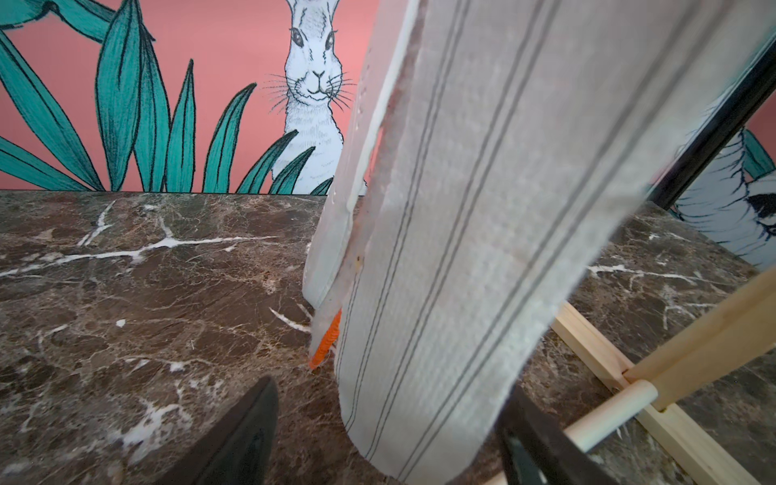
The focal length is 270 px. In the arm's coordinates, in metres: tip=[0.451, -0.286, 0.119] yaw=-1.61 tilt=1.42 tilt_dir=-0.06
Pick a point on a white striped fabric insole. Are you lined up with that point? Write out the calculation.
White striped fabric insole: at (483, 209)
Spot straight below the gripper: (352, 483)
Offset right in the image: about 0.010 m
Offset up in the image: about 0.000 m
Image right, in the arm's axes = (cos(yaw), sin(yaw)) = (cos(-1.61), sin(-1.61)) = (-0.039, -0.999)
Image up, in the arm's axes = (-sin(yaw), cos(yaw)) = (0.999, -0.039)
Move = offset right * image right + offset up * image up = 0.010 * (-0.039, -0.999) + 0.000 * (0.999, -0.039) = (0.000, -0.010) m
Target = tip + move = (0.451, -0.286) + (0.000, -0.010) = (0.451, -0.296) m
Length of the move = sqrt(0.000^2 + (-0.010)^2) = 0.010 m
Lined up (within 0.02 m)? 0.010 < 0.02, so yes
